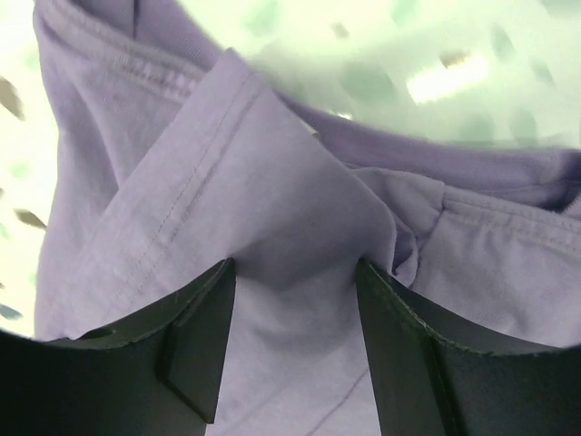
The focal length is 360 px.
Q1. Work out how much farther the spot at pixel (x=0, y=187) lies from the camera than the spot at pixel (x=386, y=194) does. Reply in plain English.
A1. By about 3.6 centimeters.

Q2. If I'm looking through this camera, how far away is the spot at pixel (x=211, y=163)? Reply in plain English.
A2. It's 13.9 centimeters away.

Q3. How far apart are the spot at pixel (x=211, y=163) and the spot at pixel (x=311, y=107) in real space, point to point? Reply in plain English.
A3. They're about 4.4 centimeters apart.

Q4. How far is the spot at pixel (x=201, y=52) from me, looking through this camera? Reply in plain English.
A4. Around 13.6 centimeters.

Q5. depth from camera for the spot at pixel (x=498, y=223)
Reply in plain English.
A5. About 13.4 centimeters from the camera.

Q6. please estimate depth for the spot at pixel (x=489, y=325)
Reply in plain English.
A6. 14.5 centimeters.

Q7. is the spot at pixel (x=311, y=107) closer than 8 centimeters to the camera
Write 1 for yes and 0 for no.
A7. 0

